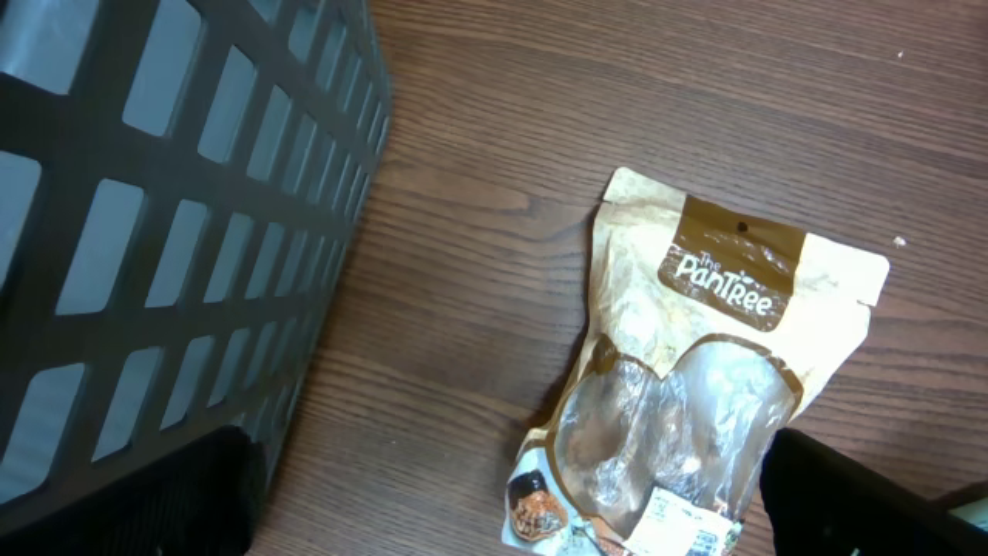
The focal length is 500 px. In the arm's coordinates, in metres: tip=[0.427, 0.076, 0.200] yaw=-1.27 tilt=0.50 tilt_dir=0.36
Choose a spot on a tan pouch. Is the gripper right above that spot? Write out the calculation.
Tan pouch: at (732, 298)
Where the gripper would land: (506, 353)
Offset right in the picture: about 0.125 m
Offset up in the picture: about 0.035 m
Picture right, in the arm's axes = (cos(yaw), sin(yaw)) = (cos(-1.27), sin(-1.27)) = (0.296, -0.955)
Picture up, in the arm's axes = (-sin(yaw), cos(yaw)) = (0.955, 0.296)
Move = offset right * picture right + offset up * picture up = 0.125 * (0.296, -0.955) + 0.035 * (0.955, 0.296) = (0.070, -0.109) m
New position = tip + move = (0.427, 0.076) + (0.070, -0.109) = (0.497, -0.033) m
Length of the move = sqrt(0.070^2 + (-0.109)^2) = 0.130 m
Lined up (within 0.02 m)? 0.130 >= 0.02, so no
